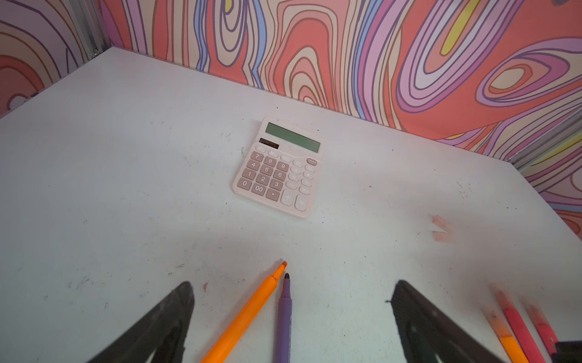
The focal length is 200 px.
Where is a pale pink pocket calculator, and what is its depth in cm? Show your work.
Pixel: (277, 175)
Endpoints: (248, 152), (318, 180)
Size in pixels = √((318 − 248)² + (180 − 152)²) = 75 px
True size ≈ 11.9 cm
Depth = focal length × true size / size in pixels = 200 × 11.9 / 75 = 31.7 cm
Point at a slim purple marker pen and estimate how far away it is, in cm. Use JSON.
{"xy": [283, 318], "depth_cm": 21.0}
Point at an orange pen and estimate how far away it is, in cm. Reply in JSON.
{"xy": [237, 328], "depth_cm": 19.4}
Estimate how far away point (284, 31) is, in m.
0.441
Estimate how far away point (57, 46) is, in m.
0.378
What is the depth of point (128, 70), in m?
0.395
